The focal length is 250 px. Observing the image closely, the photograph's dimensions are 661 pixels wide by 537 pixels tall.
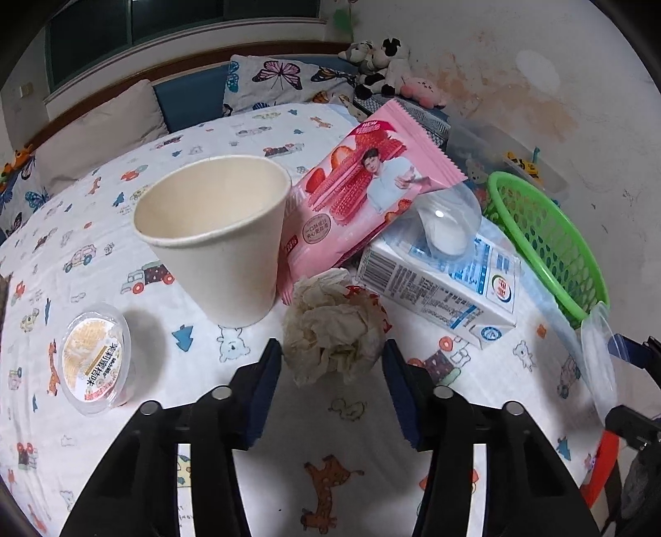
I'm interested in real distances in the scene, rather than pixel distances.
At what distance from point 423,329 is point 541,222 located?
1.269 feet

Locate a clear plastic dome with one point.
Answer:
(448, 219)

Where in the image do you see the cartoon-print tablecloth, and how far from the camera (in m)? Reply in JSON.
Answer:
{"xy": [351, 463], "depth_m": 0.110}

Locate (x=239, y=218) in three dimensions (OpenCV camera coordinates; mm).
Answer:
(-50, -35, 132)

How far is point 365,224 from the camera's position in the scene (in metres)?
0.12

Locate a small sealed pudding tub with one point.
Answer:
(95, 359)

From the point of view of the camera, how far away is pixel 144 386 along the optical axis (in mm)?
118

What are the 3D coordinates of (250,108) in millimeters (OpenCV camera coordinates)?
(-314, -684, 805)

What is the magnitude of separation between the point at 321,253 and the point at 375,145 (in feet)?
0.22

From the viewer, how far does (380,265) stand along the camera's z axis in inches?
5.93

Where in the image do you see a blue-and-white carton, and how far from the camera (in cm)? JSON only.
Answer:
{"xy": [438, 285], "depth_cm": 13.5}

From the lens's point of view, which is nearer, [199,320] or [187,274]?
[187,274]

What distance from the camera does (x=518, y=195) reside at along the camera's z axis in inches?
12.69

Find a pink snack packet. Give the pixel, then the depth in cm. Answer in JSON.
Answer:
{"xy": [368, 194], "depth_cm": 11.8}

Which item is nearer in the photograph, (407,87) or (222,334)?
(222,334)

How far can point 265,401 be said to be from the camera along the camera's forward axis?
0.283ft

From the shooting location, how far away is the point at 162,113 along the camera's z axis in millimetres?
687

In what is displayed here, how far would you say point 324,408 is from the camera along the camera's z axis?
0.416 ft

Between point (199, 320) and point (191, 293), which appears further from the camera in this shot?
point (199, 320)

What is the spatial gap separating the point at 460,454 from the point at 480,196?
0.84 metres

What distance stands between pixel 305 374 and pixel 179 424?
6.3cm

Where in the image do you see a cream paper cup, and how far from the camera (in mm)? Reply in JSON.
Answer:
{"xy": [215, 240], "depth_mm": 83}

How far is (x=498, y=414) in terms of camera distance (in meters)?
0.06
